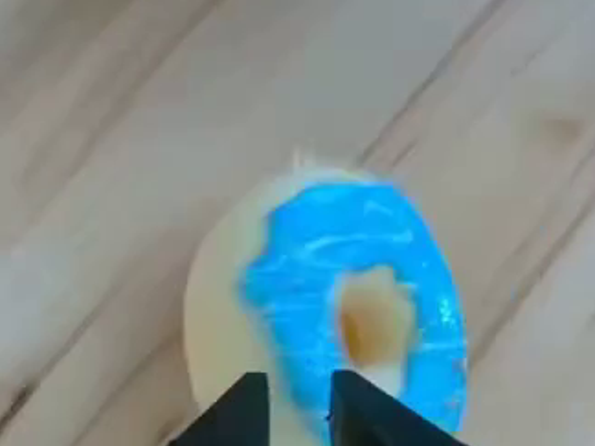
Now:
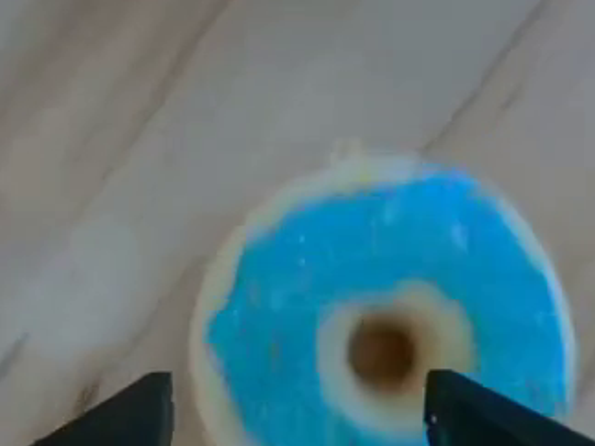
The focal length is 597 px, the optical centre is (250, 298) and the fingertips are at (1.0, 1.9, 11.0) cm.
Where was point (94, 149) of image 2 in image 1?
[49, 163]
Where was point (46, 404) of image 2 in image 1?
out of view
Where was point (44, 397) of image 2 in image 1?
out of view
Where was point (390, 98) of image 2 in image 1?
[309, 135]
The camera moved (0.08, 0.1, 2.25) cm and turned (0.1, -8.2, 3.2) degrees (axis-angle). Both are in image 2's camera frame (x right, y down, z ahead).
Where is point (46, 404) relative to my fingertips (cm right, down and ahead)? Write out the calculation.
Same point in image 1: out of view, so can't triangulate
Depth by eye ≈ 13.8 cm
Right of the camera = (x − centre x) × depth ÷ focal length = (46 − 250) × 13.8 ÷ 597 = -4.7 cm
Down from the camera = (y − centre y) × depth ÷ focal length = (404 − 298) × 13.8 ÷ 597 = 2.5 cm
From the fingertips = (right, down, depth) − fingertips = (-4.7, 2.5, 13.8) − (1.0, 1.9, 11.0) = (-5.7, 0.6, 2.8) cm
Would closing now pinch that exact spot? no
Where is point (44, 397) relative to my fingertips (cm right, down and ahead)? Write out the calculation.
Same point in image 1: out of view, so can't triangulate
Depth by eye ≈ 13.8 cm
Right of the camera = (x − centre x) × depth ÷ focal length = (44 − 250) × 13.8 ÷ 597 = -4.8 cm
Down from the camera = (y − centre y) × depth ÷ focal length = (397 − 298) × 13.8 ÷ 597 = 2.3 cm
From the fingertips = (right, down, depth) − fingertips = (-4.8, 2.3, 13.8) − (1.0, 1.9, 11.0) = (-5.8, 0.4, 2.8) cm
Would closing now pinch that exact spot? no
